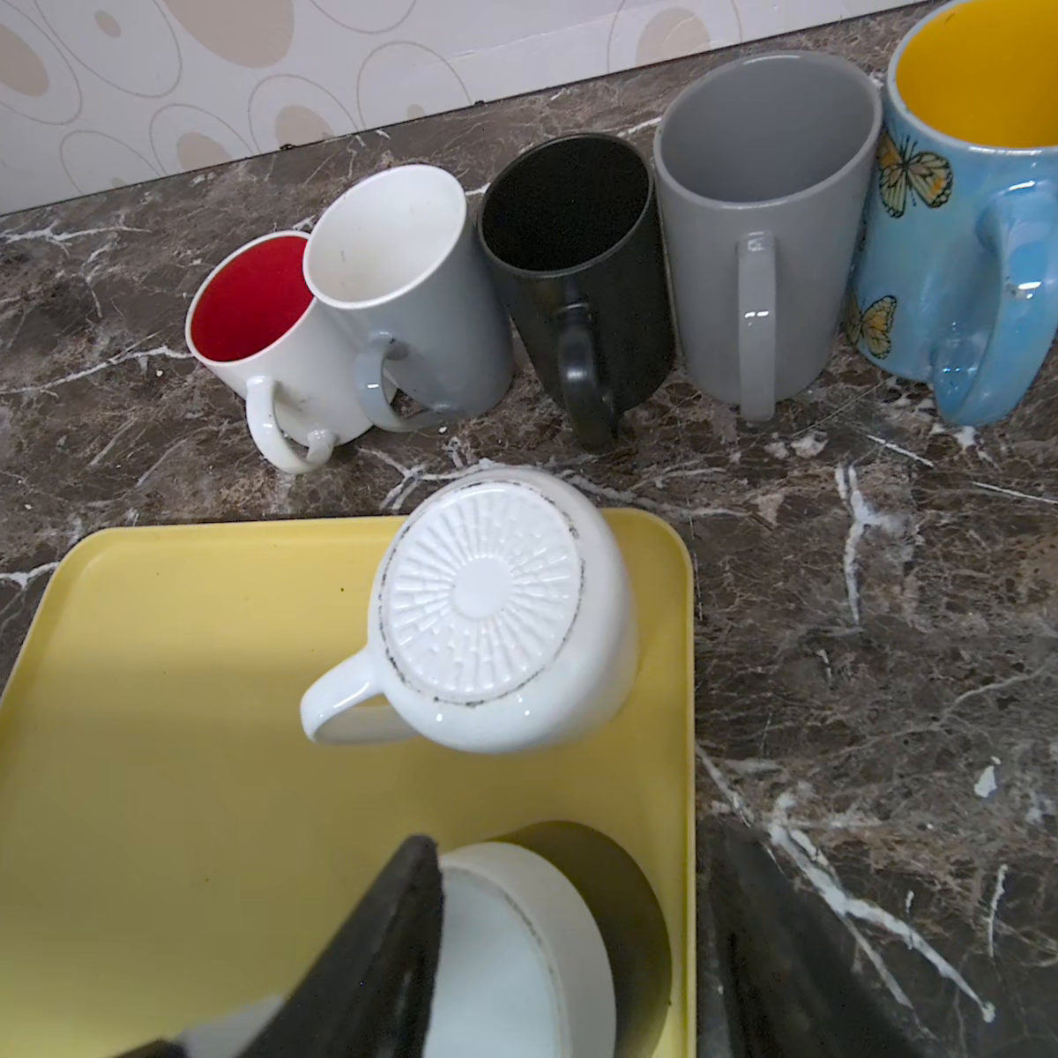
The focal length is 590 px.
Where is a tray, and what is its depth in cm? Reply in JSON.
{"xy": [98, 733], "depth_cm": 31.7}
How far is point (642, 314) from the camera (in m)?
0.269
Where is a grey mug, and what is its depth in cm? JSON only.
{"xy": [766, 275], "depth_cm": 20.7}
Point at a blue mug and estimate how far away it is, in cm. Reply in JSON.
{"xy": [1016, 275], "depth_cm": 18.5}
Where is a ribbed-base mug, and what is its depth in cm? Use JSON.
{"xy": [500, 640], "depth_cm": 18.8}
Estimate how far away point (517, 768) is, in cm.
25.7
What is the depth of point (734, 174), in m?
0.259
